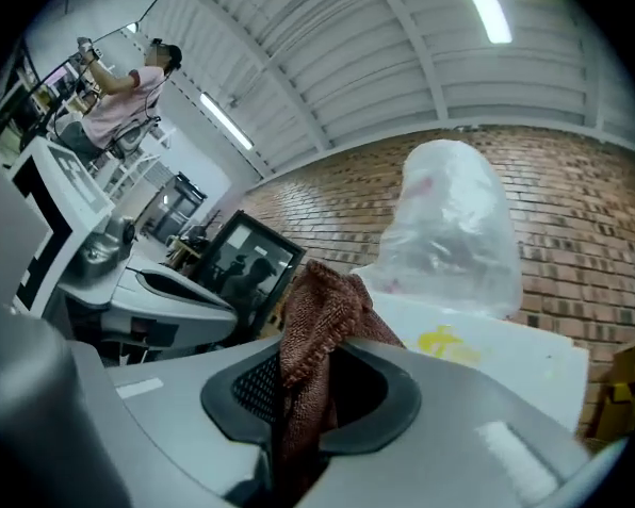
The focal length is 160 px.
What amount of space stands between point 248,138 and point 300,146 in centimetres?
84.2

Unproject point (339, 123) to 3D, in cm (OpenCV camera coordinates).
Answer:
(29.0, -169.3, 173.5)

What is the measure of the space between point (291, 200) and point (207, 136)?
112.79 inches

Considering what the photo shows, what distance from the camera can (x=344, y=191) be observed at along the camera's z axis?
1101 mm

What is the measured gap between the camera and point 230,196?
3258 mm

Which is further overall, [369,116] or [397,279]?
[369,116]

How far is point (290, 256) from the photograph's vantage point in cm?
71.4

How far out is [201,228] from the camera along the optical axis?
8.577ft

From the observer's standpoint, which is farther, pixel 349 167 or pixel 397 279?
pixel 349 167

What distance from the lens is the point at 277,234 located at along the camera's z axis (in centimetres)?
70.5

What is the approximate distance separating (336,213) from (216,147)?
11.052 feet

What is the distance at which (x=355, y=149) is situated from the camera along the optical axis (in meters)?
1.482

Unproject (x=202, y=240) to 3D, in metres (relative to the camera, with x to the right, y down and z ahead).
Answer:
(-1.614, -0.199, 1.972)

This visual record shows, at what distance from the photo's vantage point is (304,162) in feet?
7.076

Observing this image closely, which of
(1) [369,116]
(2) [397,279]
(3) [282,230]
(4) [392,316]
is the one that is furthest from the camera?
(1) [369,116]

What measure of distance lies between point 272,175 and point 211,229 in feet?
5.610

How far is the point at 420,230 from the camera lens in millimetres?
213

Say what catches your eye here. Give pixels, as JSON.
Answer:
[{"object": "cloth", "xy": [321, 328]}, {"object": "person", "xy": [129, 83]}, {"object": "dispenser", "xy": [502, 355]}]
